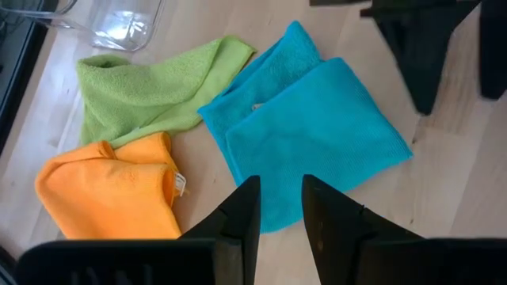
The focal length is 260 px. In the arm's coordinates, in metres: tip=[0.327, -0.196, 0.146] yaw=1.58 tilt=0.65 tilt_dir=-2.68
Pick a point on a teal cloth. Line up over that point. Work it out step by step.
Teal cloth: at (318, 131)
Going straight down, the gripper lands at: (316, 197)
Error right in the picture ≈ 0.007 m
Error up in the picture ≈ 0.061 m
Picture right, in the arm's axes = (cos(yaw), sin(yaw)) = (cos(1.58), sin(1.58)) = (-0.009, 1.000)
Picture up, in the arm's axes = (-sin(yaw), cos(yaw)) = (-1.000, -0.009)
Move = error right · picture right + error up · picture up = 0.007 · (-0.009, 1.000) + 0.061 · (-1.000, -0.009) = (-0.061, 0.006) m
Target = tip + move = (0.327, -0.196) + (-0.061, 0.006) = (0.266, -0.190) m
Distance to move = √((-0.061)² + 0.006²) = 0.061 m
Lined up to begin with (within 0.02 m)? 0.061 ≥ 0.02, so no
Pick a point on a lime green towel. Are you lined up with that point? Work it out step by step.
Lime green towel: at (143, 99)
Going straight down, the gripper lands at: (316, 197)
Error right in the picture ≈ -0.202 m
Error up in the picture ≈ 0.122 m
Picture right, in the arm's axes = (cos(yaw), sin(yaw)) = (cos(1.58), sin(1.58)) = (-0.009, 1.000)
Picture up, in the arm's axes = (-sin(yaw), cos(yaw)) = (-1.000, -0.009)
Move = error right · picture right + error up · picture up = -0.202 · (-0.009, 1.000) + 0.122 · (-1.000, -0.009) = (-0.120, -0.203) m
Target = tip + move = (0.327, -0.196) + (-0.120, -0.203) = (0.207, -0.399) m
Distance to move = √((-0.120)² + (-0.203)²) = 0.236 m
Lined up (within 0.02 m)? 0.236 ≥ 0.02, so no
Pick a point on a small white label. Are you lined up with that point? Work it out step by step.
Small white label: at (180, 181)
Going straight down, the gripper lands at: (316, 197)
Error right in the picture ≈ -0.149 m
Error up in the picture ≈ 0.019 m
Picture right, in the arm's axes = (cos(yaw), sin(yaw)) = (cos(1.58), sin(1.58)) = (-0.009, 1.000)
Picture up, in the arm's axes = (-sin(yaw), cos(yaw)) = (-1.000, -0.009)
Move = error right · picture right + error up · picture up = -0.149 · (-0.009, 1.000) + 0.019 · (-1.000, -0.009) = (-0.018, -0.149) m
Target = tip + move = (0.327, -0.196) + (-0.018, -0.149) = (0.309, -0.345) m
Distance to move = √((-0.018)² + (-0.149)²) = 0.150 m
Lined up (within 0.02 m)? 0.150 ≥ 0.02, so no
